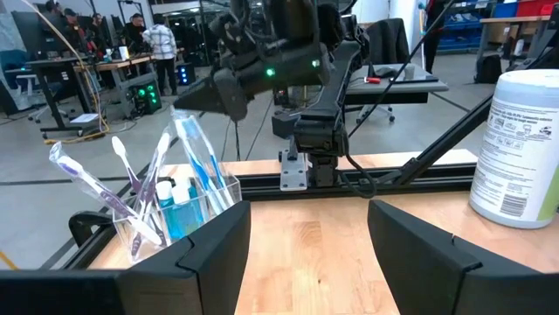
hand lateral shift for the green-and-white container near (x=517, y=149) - Right 12.0 in
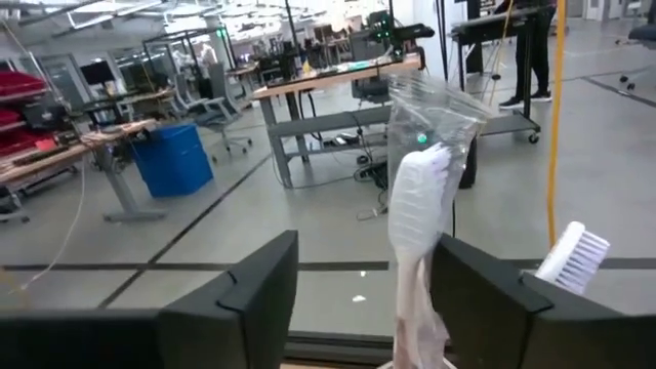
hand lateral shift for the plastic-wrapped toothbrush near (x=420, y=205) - Right 0.6 in
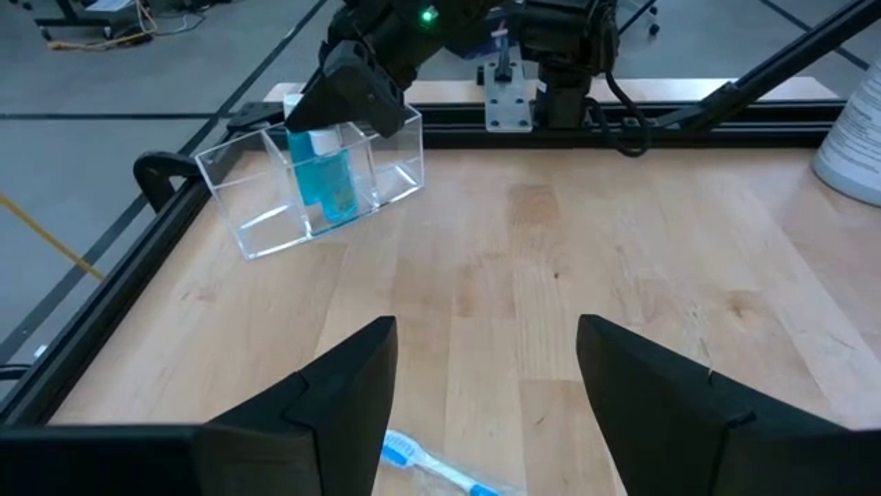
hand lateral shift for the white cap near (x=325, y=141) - Left 4.2 in
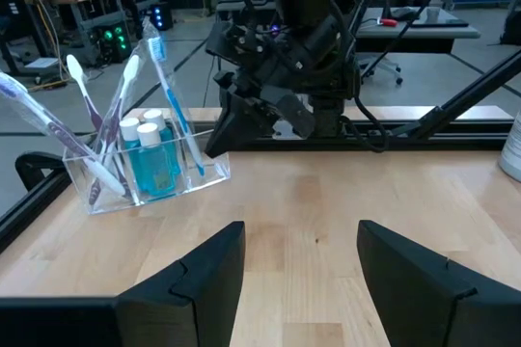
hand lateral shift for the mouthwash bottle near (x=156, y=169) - Left 6.0 in
